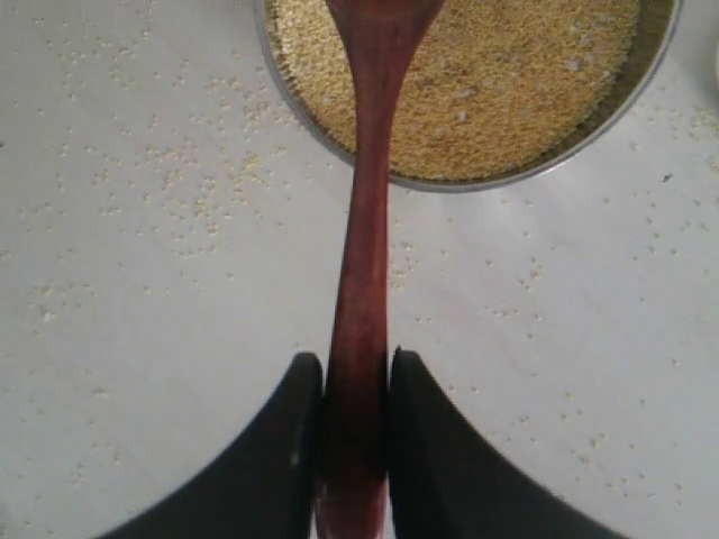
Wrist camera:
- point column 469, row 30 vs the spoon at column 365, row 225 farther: point column 469, row 30
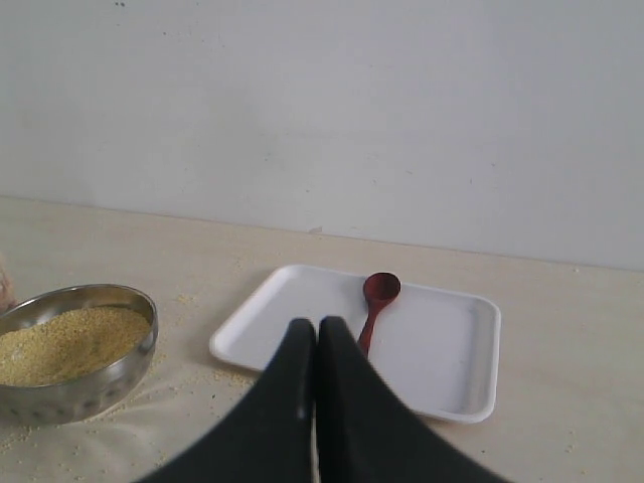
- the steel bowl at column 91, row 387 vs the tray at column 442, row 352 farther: tray
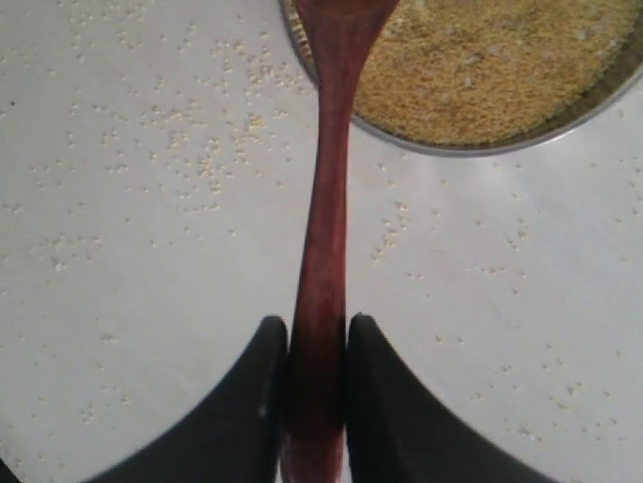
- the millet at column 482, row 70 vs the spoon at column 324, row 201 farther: millet
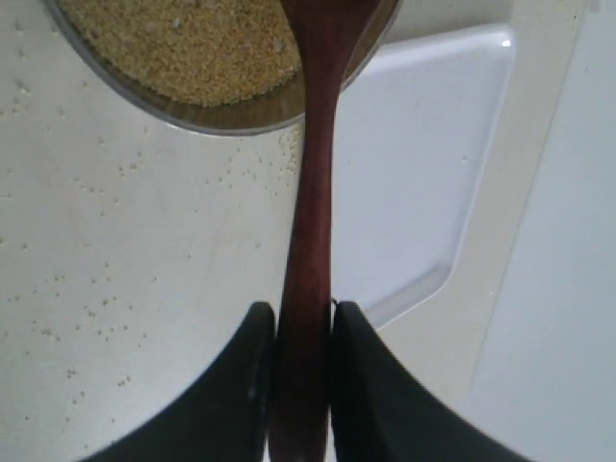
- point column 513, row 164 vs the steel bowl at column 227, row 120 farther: point column 513, row 164
